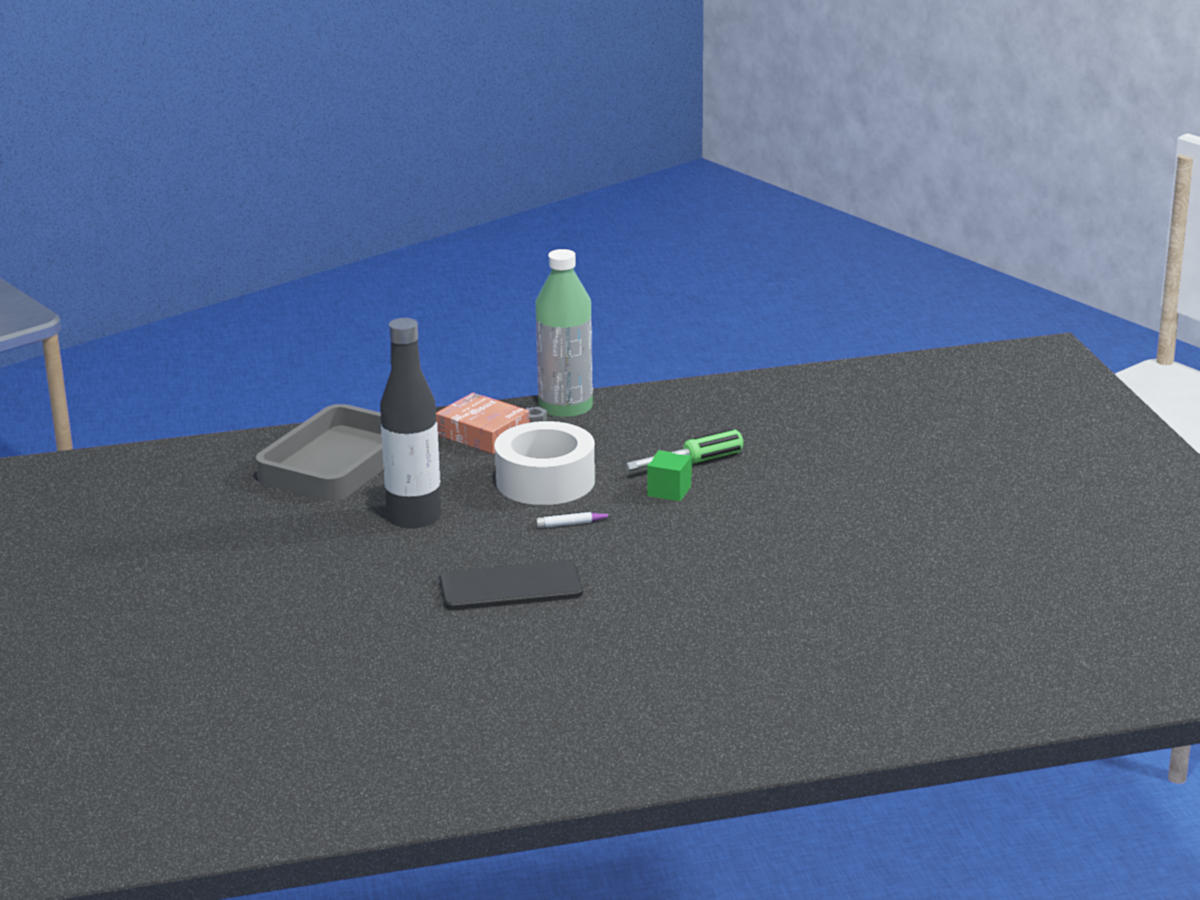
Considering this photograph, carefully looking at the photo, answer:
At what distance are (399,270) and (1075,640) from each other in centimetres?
333.2

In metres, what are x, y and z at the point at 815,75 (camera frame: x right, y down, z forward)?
(0.532, -0.924, 5.645)

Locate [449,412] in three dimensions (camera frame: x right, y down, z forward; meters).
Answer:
(-0.177, -0.044, 2.690)

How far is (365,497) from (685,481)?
1.178 ft

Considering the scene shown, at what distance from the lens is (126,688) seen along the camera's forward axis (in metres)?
2.220

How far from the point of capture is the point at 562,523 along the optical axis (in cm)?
249.5

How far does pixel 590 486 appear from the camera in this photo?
2.572m

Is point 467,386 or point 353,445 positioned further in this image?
point 467,386

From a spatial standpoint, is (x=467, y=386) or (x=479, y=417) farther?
(x=467, y=386)

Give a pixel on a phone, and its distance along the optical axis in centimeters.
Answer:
[510,585], 237.0 centimeters

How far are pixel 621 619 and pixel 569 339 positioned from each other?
1.594ft

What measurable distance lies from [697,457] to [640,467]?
70 mm

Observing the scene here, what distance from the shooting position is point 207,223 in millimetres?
5159

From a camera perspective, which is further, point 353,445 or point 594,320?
point 594,320

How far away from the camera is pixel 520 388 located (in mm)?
4818

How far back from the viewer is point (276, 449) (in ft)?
8.610

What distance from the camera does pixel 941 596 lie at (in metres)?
2.354

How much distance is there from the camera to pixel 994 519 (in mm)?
2500

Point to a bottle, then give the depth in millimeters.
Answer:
(563, 340), 2698 millimeters
